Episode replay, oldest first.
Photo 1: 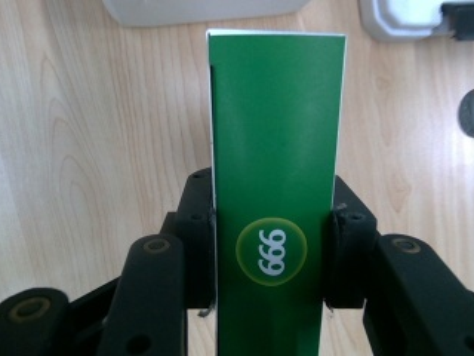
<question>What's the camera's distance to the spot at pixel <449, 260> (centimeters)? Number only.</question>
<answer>34</answer>
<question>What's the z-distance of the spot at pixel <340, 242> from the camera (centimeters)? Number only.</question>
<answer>8</answer>
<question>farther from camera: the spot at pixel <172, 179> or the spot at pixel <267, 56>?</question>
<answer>spot at pixel <172, 179></answer>
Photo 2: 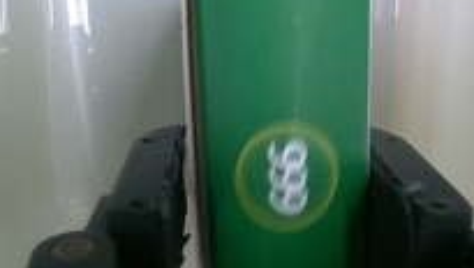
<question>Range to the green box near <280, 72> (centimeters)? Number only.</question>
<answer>8</answer>
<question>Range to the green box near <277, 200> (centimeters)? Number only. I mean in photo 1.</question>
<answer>8</answer>
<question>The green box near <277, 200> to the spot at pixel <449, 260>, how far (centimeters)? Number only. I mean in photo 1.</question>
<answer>34</answer>
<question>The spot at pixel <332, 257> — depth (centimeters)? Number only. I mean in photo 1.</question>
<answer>8</answer>
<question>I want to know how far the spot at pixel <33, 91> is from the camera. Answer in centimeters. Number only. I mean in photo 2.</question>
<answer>21</answer>
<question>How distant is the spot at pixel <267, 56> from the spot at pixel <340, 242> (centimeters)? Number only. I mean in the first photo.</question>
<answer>5</answer>
